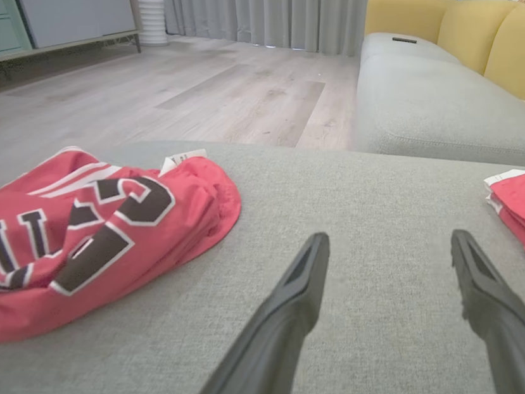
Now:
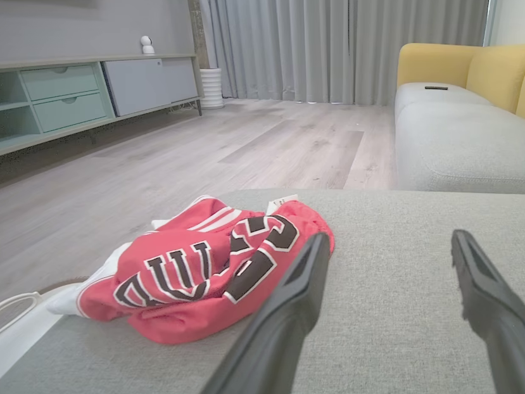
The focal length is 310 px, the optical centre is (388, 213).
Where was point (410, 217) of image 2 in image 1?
[341, 183]
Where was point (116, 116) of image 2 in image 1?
[34, 48]
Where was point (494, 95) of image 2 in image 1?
[464, 53]
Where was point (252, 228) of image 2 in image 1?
[103, 194]
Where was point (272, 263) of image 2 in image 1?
[127, 242]
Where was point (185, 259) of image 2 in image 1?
[4, 234]
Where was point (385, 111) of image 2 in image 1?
[352, 62]
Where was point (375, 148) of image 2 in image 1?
[336, 102]
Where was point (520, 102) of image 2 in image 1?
[489, 63]
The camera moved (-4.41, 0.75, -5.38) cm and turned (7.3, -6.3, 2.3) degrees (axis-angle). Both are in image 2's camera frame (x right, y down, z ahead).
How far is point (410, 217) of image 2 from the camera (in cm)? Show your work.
Match in image 1: (341, 183)
Lens distortion: small
Corrected for the turn = (341, 183) rotated by (-7.3, 6.3, -2.3) degrees = (375, 224)
Shift in x = 375 - 410 = -35 px
Pixels from centre = 375 - 388 = -13 px
Depth = (focal length * move right - pixels from centre * move ahead) / shift = (310 * (-4.41) - (-13) * (-5.38)) / (-35) = (-1367.1 - 69.94) / (-35) = -1437.04 / (-35) = 41.1 cm
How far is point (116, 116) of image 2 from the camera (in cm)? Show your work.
Match in image 1: (34, 48)
Lens distortion: too large to triangulate
Depth: about 185.7 cm
